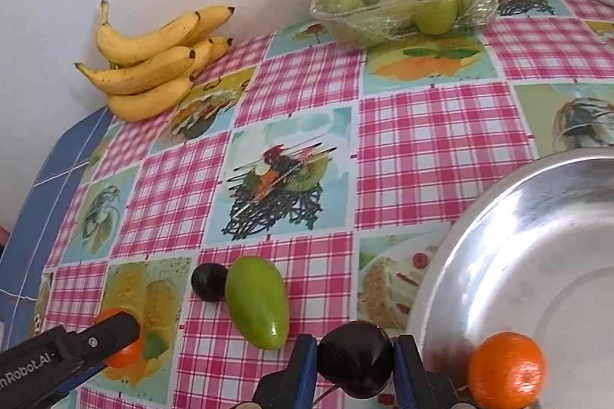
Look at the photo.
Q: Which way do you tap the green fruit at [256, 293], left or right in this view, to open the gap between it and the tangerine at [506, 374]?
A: left
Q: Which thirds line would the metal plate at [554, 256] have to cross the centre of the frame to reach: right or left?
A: left
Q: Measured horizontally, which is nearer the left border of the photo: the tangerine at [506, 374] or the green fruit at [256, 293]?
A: the green fruit
